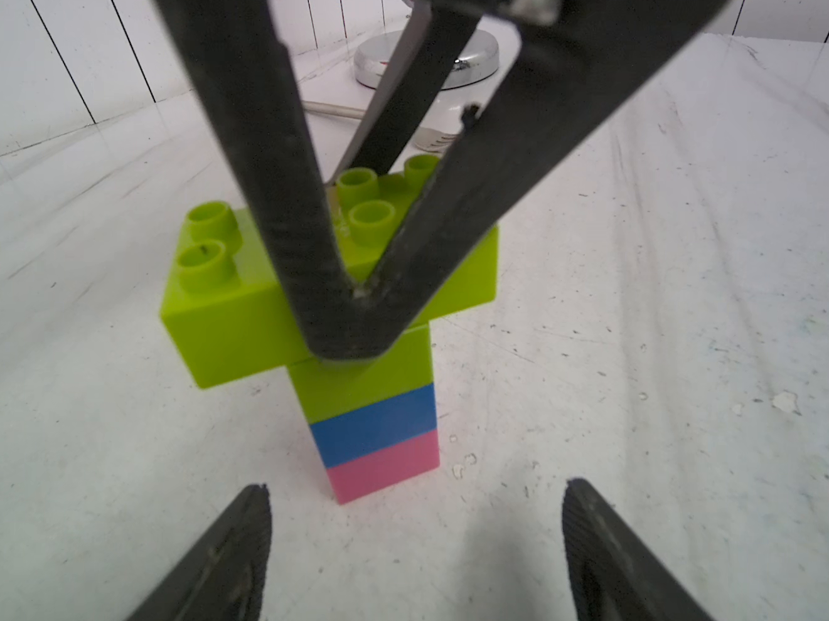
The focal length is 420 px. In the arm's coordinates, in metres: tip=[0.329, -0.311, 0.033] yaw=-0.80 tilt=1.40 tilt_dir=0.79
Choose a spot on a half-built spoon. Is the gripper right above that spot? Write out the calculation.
Half-built spoon: at (373, 420)
Where the gripper would land: (407, 497)
Gap right in the image ≈ -0.007 m
Gap up in the image ≈ 0.012 m
Image right, in the arm's axes = (cos(yaw), sin(yaw)) = (cos(-0.80), sin(-0.80)) = (0.697, -0.717)
Image up, in the arm's axes = (-sin(yaw), cos(yaw)) = (0.717, 0.697)
Move = gap right × image right + gap up × image up = -0.007 × (0.697, -0.717) + 0.012 × (0.717, 0.697) = (0.004, 0.013) m
Goal = tip + move = (0.329, -0.311) + (0.004, 0.013) = (0.333, -0.298) m
Distance to move = √(0.004² + 0.013²) = 0.014 m
Lined up (within 0.02 m)? 0.014 < 0.02, so yes
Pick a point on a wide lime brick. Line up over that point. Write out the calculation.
Wide lime brick: at (233, 311)
Where the gripper would land: (407, 497)
Gap right in the image ≈ -0.024 m
Gap up in the image ≈ 0.005 m
Image right, in the arm's axes = (cos(yaw), sin(yaw)) = (cos(-0.80), sin(-0.80)) = (0.697, -0.717)
Image up, in the arm's axes = (-sin(yaw), cos(yaw)) = (0.717, 0.697)
Move = gap right × image right + gap up × image up = -0.024 × (0.697, -0.717) + 0.005 × (0.717, 0.697) = (-0.013, 0.021) m
Goal = tip + move = (0.329, -0.311) + (-0.013, 0.021) = (0.316, -0.290) m
Distance to move = √((-0.013)² + 0.021²) = 0.025 m
Lined up already (within 0.02 m)? 0.025 ≥ 0.02, so no
